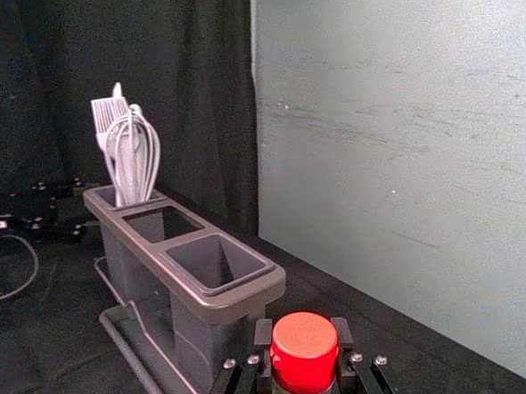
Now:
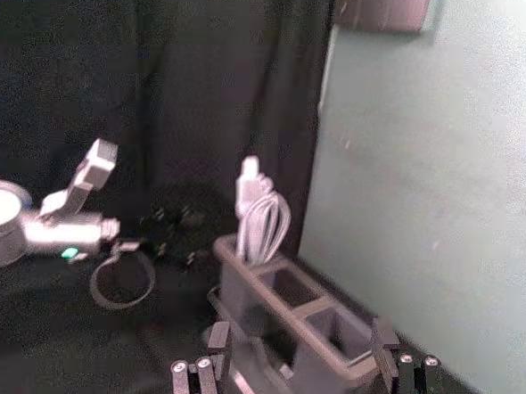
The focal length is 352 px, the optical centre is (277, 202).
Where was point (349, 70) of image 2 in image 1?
[274, 25]
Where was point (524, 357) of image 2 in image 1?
[504, 296]
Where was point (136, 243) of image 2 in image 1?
[4, 221]
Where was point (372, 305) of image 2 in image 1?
[341, 276]
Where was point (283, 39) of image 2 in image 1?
[196, 2]
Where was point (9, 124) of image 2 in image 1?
out of view
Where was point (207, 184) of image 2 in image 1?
hidden
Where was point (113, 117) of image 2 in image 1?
[9, 106]
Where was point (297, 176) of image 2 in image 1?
[241, 152]
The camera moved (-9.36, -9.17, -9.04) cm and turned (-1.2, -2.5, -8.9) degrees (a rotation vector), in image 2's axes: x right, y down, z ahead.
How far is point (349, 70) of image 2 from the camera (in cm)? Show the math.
Match in image 1: (274, 25)
Lens distortion: small
Corrected for the turn = (274, 25) rotated by (1.2, 2.5, 8.9) degrees = (318, 18)
Disparity in y = 18 - 70 = -52 px
Pixels from centre = 18 - 202 = -184 px
Depth = (focal length * move down - pixels from centre * move ahead) / disparity = (352 * (-9.17) - (-184) * (-9.04)) / (-52) = (-3227.84 - 1663.36) / (-52) = -4891.2 / (-52) = 94.1 cm
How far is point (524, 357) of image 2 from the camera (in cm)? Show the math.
Match in image 1: (504, 296)
Lens distortion: small
Corrected for the turn = (504, 296) rotated by (1.2, 2.5, 8.9) degrees = (507, 327)
Disparity in y = 327 - 357 = -30 px
Pixels from centre = 327 - 202 = 125 px
Depth = (focal length * move down - pixels from centre * move ahead) / disparity = (352 * (-9.17) - 125 * (-9.04)) / (-30) = (-3227.84 - (-1130)) / (-30) = -2097.84 / (-30) = 69.9 cm
